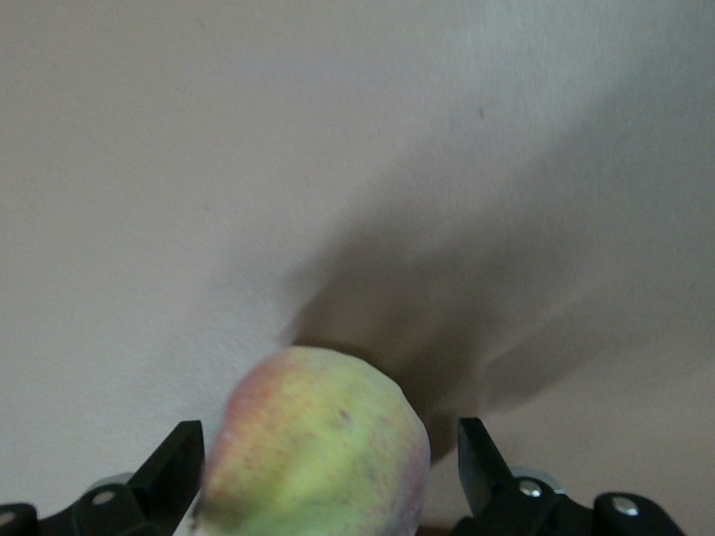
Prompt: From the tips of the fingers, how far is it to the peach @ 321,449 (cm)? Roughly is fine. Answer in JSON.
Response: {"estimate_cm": 4}

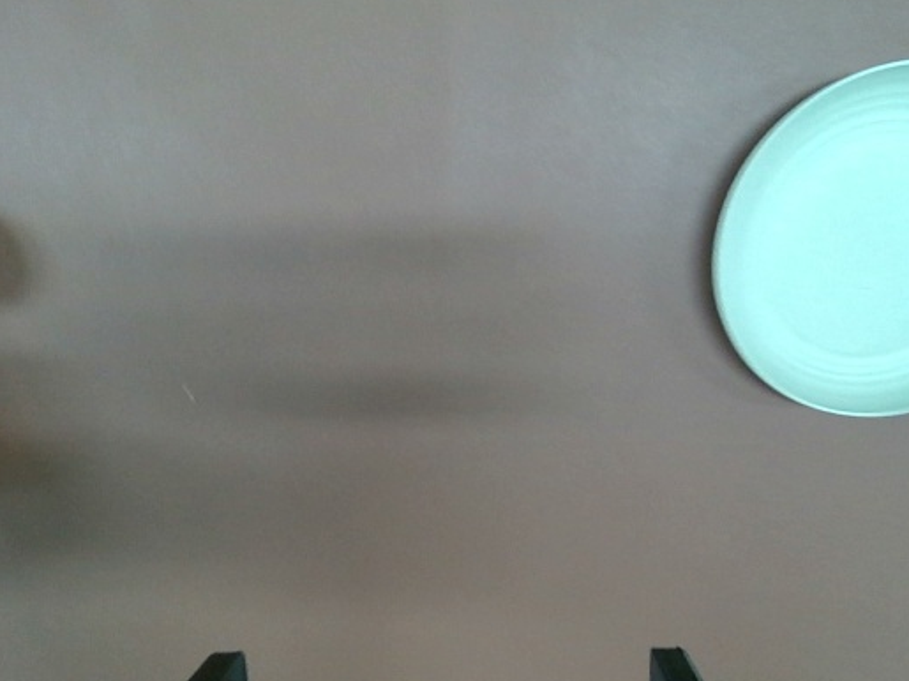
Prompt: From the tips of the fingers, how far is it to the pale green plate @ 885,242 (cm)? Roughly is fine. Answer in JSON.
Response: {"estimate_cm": 44}

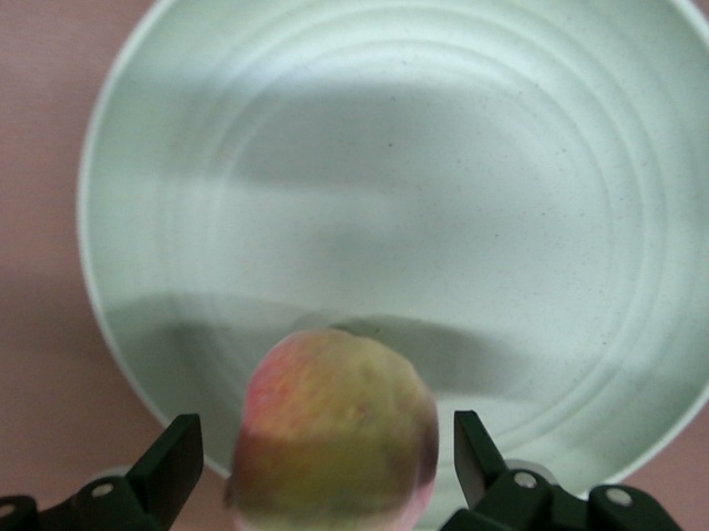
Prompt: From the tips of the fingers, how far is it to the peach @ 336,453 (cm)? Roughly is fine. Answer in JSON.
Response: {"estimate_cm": 4}

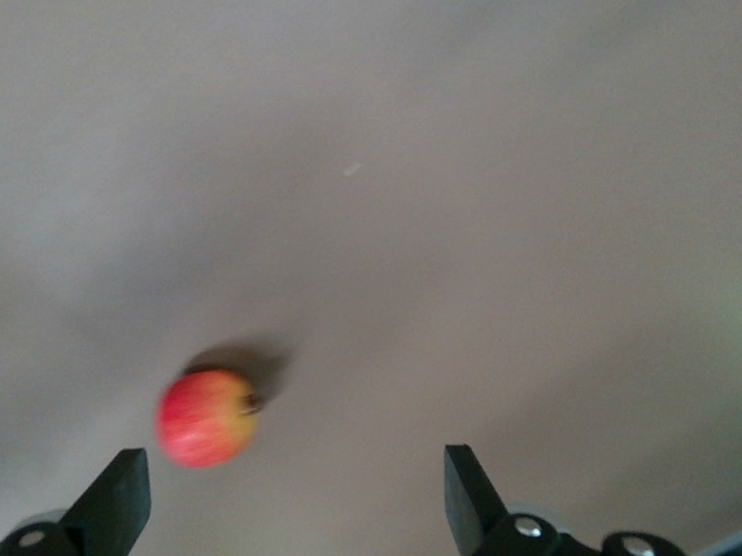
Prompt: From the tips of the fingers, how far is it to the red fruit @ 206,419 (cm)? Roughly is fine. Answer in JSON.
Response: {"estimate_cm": 25}

